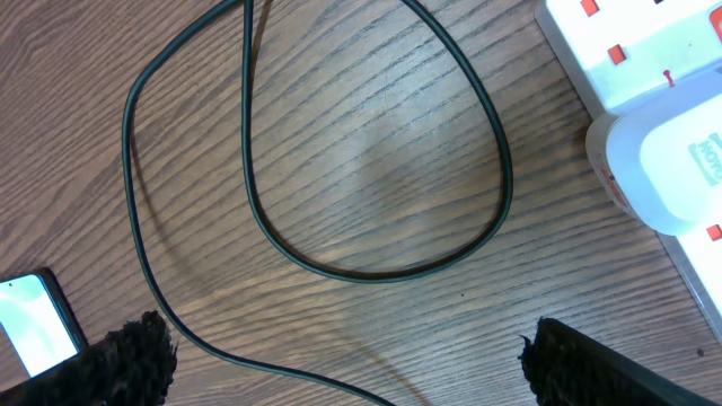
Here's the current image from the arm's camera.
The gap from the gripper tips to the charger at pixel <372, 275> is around 13 centimetres.
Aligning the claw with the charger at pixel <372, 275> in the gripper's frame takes 1 centimetre right and 6 centimetres down.
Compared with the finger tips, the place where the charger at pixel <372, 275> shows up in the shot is higher.
